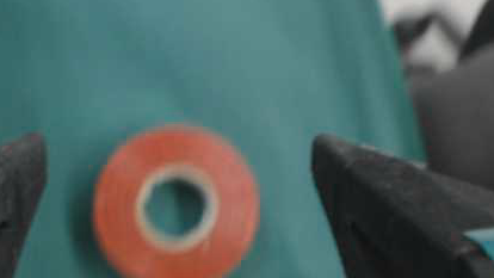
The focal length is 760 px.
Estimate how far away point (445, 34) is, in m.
1.102
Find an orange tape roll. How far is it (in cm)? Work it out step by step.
Location: (172, 266)
Opposite edges: (94, 210), (258, 210)
Apparent size = 258 − 94 = 164 px
True size ≈ 7.4 cm
Distance from the camera = focal length × true size ÷ apparent size = 760 × 7.4 ÷ 164 = 34.3 cm
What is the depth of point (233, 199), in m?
0.347
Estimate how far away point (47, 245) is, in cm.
35.0
